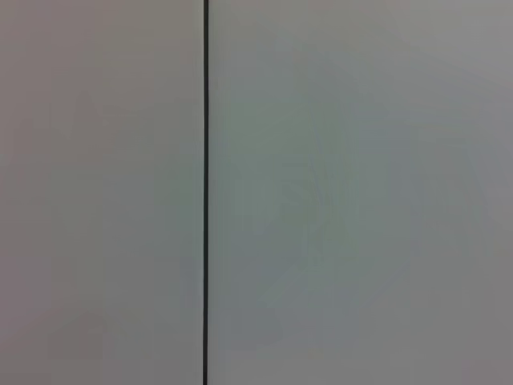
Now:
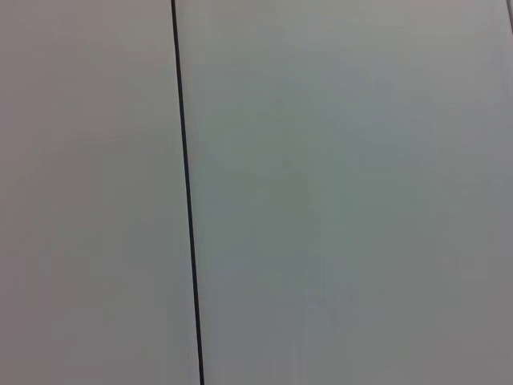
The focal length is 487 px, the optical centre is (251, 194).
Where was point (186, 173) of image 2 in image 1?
[204, 106]
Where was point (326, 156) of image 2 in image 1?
[366, 98]
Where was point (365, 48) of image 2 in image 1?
out of view
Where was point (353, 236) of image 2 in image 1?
[384, 191]
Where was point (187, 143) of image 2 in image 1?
[209, 71]
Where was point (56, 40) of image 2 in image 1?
out of view
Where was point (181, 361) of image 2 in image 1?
[184, 302]
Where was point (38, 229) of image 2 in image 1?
[44, 154]
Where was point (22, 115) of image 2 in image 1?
[30, 27]
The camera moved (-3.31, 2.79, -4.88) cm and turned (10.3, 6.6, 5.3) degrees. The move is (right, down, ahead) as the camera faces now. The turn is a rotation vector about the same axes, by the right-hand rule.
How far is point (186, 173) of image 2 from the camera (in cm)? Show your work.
Match in image 1: (204, 106)
Lens distortion: small
Without the rotation = (204, 106) rotated by (-10.3, -6.6, -5.3) degrees = (144, 201)
Shift in x = 144 − 186 = -42 px
Pixels from centre = 144 − 251 = -107 px
Depth = (focal length × move right − pixels from centre × move ahead) ÷ shift = (487 × (-3.31) − (-107) × (-4.88)) ÷ (-42) = (-1611.97 − 522.16) ÷ (-42) = -2134.13 ÷ (-42) = 50.8 cm
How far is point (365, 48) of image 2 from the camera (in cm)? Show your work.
Match in image 1: out of view, so can't triangulate
Depth by eye ≈ 56.6 cm
